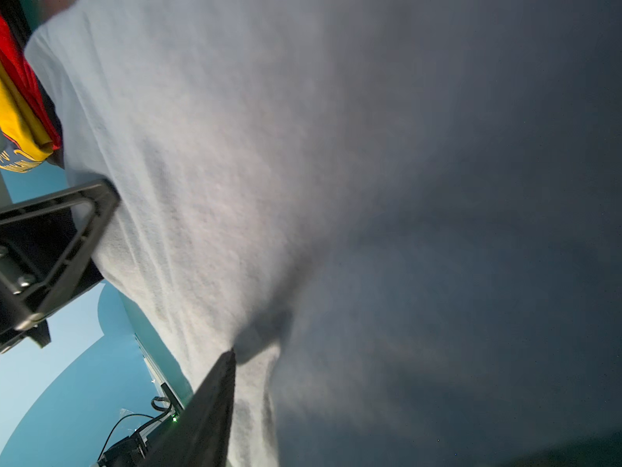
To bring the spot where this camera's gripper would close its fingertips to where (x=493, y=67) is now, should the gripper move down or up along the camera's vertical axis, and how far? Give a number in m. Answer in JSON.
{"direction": "up", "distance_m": 0.072}

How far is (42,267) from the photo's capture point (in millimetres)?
137

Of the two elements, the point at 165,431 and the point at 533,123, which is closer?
the point at 533,123

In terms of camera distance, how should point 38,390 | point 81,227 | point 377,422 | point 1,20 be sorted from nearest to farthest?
point 377,422 < point 81,227 < point 1,20 < point 38,390

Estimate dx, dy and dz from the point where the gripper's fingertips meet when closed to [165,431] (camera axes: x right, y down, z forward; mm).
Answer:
(-266, 302, 390)

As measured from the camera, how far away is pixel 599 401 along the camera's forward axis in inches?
2.19

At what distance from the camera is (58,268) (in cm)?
14.0

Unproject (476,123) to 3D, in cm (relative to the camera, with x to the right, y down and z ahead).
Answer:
(2.9, -1.9, 4.9)

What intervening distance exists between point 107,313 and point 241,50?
804 millimetres

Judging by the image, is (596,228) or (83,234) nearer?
(596,228)

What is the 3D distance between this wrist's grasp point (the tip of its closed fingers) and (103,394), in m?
0.875

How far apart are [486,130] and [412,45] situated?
2.0 centimetres

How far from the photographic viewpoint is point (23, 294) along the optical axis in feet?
0.420

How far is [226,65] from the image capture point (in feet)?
0.183

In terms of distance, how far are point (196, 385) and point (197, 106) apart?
0.147 meters

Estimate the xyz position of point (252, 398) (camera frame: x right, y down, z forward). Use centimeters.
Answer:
(-2.7, 7.0, 12.1)

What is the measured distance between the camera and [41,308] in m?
0.133

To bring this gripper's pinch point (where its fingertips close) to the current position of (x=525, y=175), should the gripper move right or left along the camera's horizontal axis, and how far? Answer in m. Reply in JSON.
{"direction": "right", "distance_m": 0.047}

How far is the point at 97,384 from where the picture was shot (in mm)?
658

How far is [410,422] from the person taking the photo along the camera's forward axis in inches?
3.10

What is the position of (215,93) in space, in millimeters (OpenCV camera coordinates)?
(-23, -31, 59)

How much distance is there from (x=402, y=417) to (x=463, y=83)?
0.080 metres

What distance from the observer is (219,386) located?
74 mm

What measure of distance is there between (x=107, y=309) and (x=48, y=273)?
2.093 ft

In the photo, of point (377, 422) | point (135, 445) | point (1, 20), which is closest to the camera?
point (377, 422)

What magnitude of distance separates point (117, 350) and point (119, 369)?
2.18 inches

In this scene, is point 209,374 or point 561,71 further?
point 209,374
